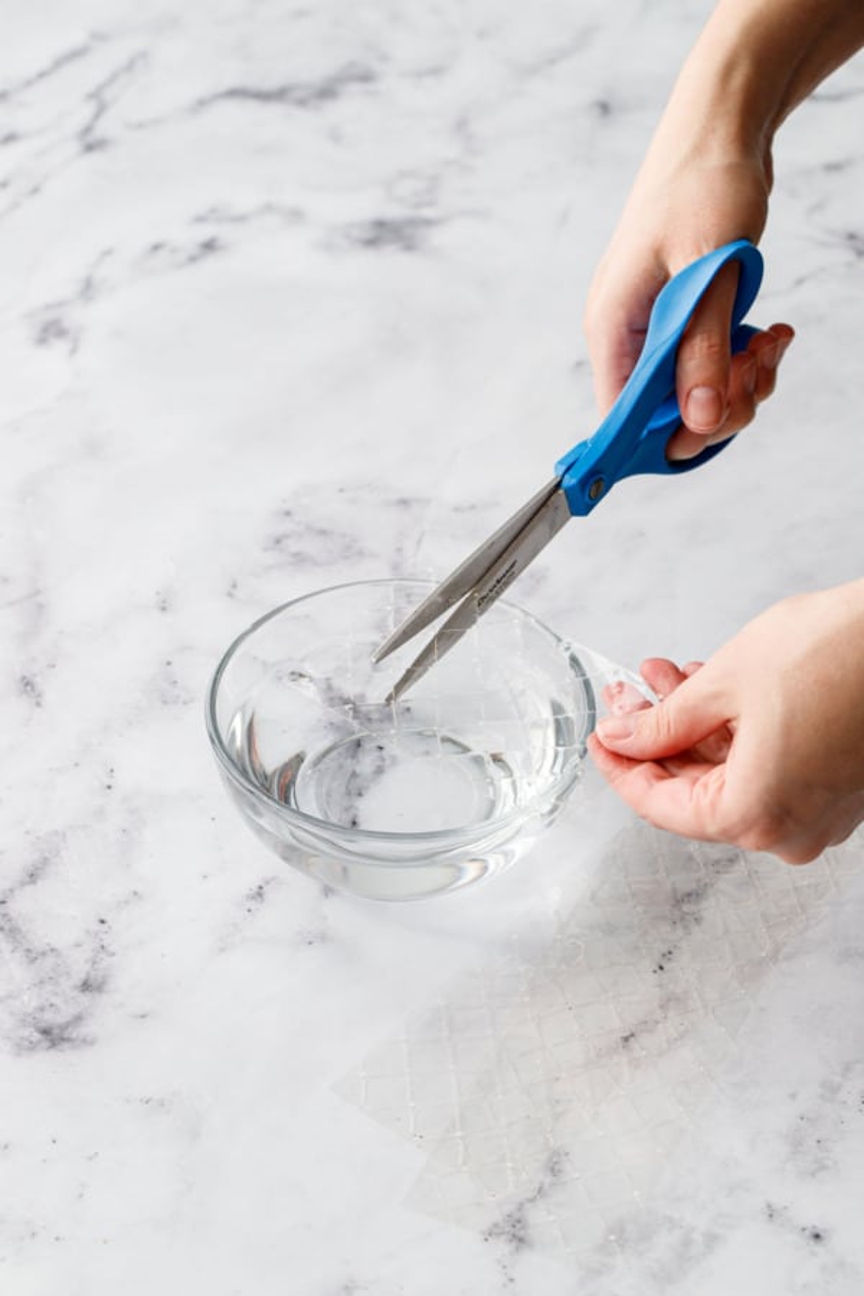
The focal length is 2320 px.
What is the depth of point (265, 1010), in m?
0.78
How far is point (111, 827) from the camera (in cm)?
83.1
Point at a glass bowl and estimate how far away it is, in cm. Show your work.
Location: (403, 750)
Opposite edges: (208, 730), (585, 748)
Apparent span = sqrt((585 - 208)^2 + (748 - 730)^2) = 377 px
True span: about 13.9 cm
Distance from the camera = focal length * true span / apparent span = 2320 * 13.9 / 377 = 85.5 cm
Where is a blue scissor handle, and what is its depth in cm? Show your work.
Location: (655, 386)
Opposite edges: (578, 516), (745, 239)
Apparent span = sqrt((745 - 578)^2 + (516 - 239)^2) = 323 px
True span: about 11.5 cm
Distance from the camera = focal length * true span / apparent span = 2320 * 11.5 / 323 = 82.6 cm
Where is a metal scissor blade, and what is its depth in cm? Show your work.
Location: (491, 582)
Opposite edges: (388, 703), (563, 493)
Apparent span = sqrt((563 - 388)^2 + (703 - 493)^2) = 273 px
True span: about 9.8 cm
Distance from the camera = focal length * true span / apparent span = 2320 * 9.8 / 273 = 83.3 cm
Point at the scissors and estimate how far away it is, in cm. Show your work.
Location: (589, 464)
Opposite edges: (390, 702), (758, 252)
Apparent span = sqrt((758 - 390)^2 + (702 - 252)^2) = 581 px
True span: about 20.6 cm
Distance from the camera = focal length * true span / apparent span = 2320 * 20.6 / 581 = 82.3 cm
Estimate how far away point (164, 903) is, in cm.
80.7
